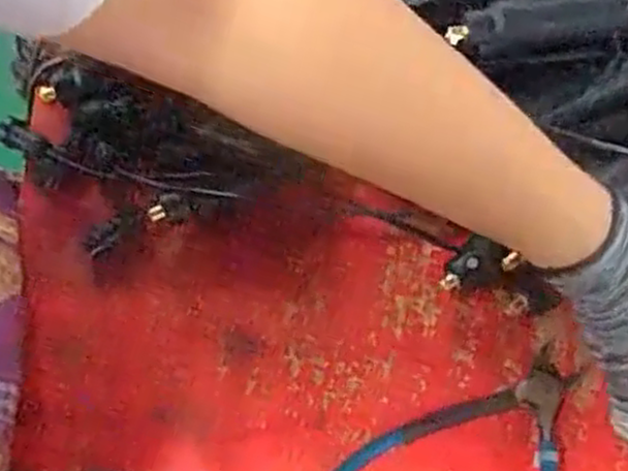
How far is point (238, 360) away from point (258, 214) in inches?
3.54

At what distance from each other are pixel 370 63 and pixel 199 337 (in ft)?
0.69

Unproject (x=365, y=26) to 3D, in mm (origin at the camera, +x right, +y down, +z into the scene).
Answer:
(20, -79, 303)

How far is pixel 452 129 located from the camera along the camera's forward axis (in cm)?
31.2

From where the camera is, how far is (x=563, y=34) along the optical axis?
43.6cm

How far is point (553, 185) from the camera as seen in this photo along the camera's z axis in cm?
31.7

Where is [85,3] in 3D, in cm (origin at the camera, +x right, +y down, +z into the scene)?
(-7.8, -7.8, 27.4)

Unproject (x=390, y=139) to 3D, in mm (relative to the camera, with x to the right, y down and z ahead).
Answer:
(33, -39, 322)

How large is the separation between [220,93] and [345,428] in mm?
201

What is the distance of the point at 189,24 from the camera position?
1.008 ft

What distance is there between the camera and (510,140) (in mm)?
311

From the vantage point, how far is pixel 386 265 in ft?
1.50

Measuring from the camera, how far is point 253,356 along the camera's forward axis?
44.3cm

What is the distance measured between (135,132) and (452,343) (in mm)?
230

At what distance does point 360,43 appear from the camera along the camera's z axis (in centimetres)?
30.5

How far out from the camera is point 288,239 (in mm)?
462
